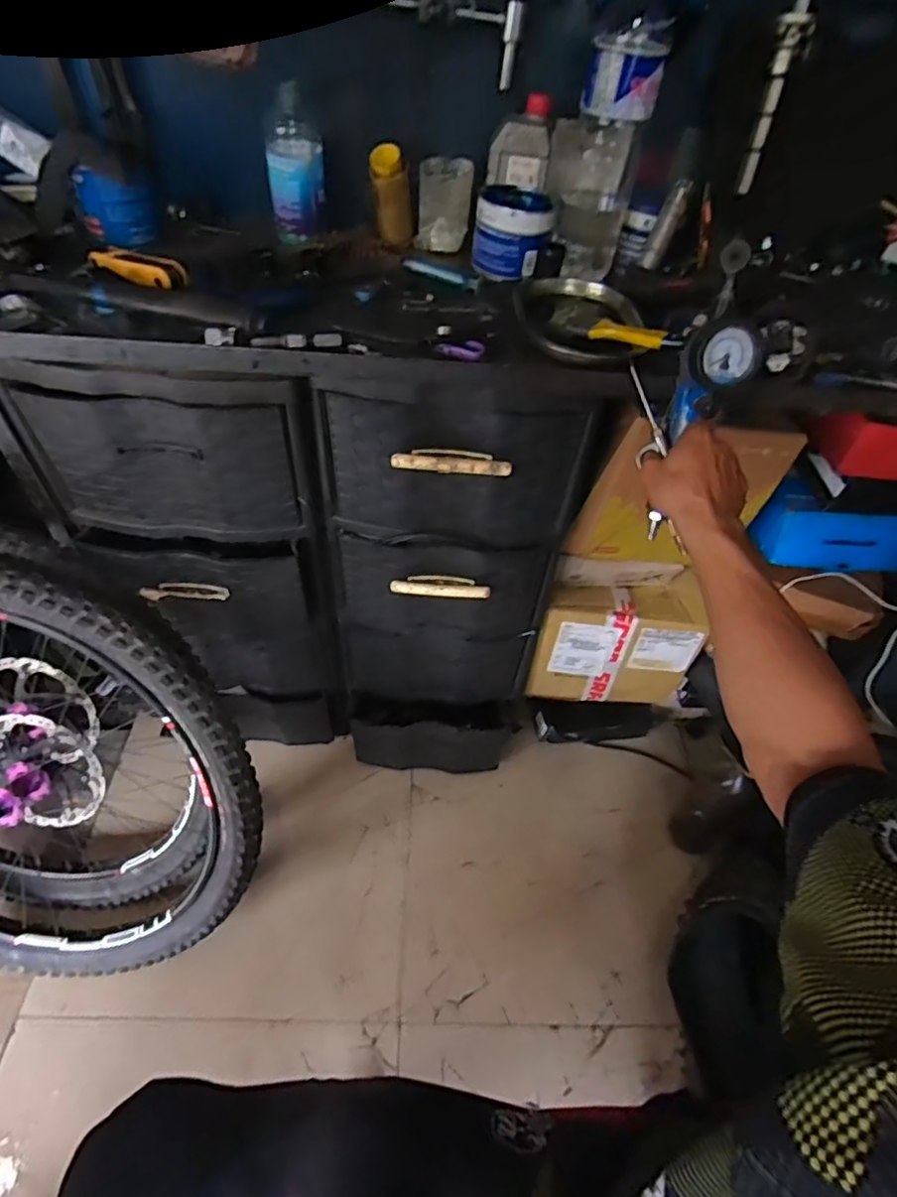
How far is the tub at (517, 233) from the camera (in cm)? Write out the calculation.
Opposite edges: (512, 186), (512, 282)
Physical size across the line of sight ≈ 13.2 cm
Apparent size = 282 − 186 = 96 px
Focal length ≈ 580 px
Distance from the camera = focal length × physical size / apparent size = 580 × 13.2 / 96 = 79.8 cm
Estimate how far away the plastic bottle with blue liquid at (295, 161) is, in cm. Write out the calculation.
Opposite edges: (288, 80), (300, 242)
Physical size across the line of sight ≈ 22.1 cm
Apparent size = √((300 − 288)² + (242 − 80)²) = 162 px
Distance from the camera = focal length × physical size / apparent size = 580 × 22.1 / 162 = 79.1 cm
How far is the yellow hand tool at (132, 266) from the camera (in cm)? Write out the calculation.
Opposite edges: (88, 260), (189, 279)
Physical size across the line of sight ≈ 12.4 cm
Apparent size = √((189 − 88)² + (279 − 260)²) = 103 px
Distance from the camera = focal length × physical size / apparent size = 580 × 12.4 / 103 = 69.8 cm
